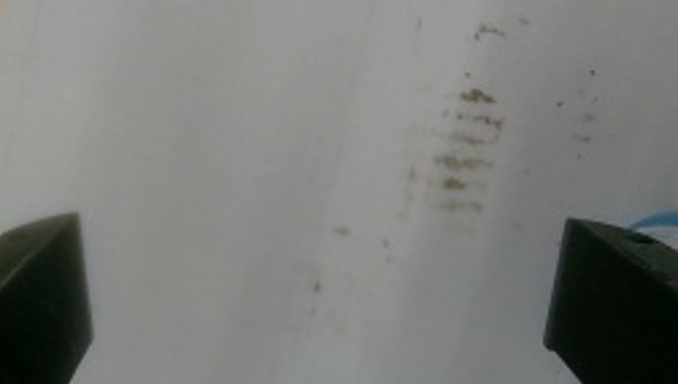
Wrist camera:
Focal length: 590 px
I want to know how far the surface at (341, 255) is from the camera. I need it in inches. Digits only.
12.0
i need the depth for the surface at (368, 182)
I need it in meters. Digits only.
0.306
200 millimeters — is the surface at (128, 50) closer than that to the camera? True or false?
False
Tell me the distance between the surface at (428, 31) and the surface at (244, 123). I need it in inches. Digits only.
4.1
